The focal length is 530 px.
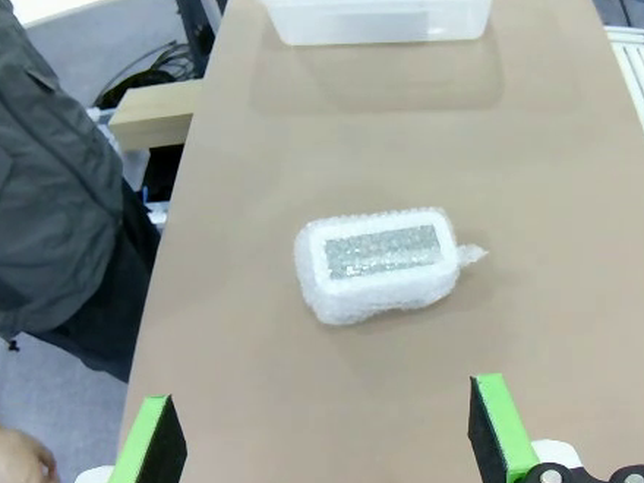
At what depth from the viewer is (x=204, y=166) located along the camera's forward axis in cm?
65.3

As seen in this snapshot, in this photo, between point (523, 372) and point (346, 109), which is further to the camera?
point (346, 109)

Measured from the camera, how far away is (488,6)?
63.1 centimetres

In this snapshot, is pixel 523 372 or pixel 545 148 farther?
pixel 545 148

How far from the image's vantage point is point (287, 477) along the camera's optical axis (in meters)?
0.459

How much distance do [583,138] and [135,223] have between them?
69.1 centimetres

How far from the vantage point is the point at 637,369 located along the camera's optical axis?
17.83 inches

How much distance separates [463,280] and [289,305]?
181mm

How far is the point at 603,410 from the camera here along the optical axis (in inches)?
17.36

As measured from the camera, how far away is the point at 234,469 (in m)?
0.469

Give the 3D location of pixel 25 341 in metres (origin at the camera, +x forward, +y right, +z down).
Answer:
(1.675, -1.058, 0.354)

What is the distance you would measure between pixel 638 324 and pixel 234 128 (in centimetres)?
53.5

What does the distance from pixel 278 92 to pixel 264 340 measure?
0.343 metres

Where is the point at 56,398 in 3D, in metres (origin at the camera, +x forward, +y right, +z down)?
(1.559, -0.879, 0.518)

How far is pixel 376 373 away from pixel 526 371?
0.145 meters

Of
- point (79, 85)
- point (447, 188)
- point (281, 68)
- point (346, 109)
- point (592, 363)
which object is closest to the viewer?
point (592, 363)

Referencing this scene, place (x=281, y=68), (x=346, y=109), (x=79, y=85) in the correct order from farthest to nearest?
(x=79, y=85) > (x=281, y=68) > (x=346, y=109)

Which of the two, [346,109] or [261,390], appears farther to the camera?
[346,109]

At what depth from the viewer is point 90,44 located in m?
2.366

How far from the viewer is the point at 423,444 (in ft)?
1.500

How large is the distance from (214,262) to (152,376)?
0.143 meters

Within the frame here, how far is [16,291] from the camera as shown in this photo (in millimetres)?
605

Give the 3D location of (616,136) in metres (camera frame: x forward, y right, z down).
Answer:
(0.589, 0.369, -0.132)
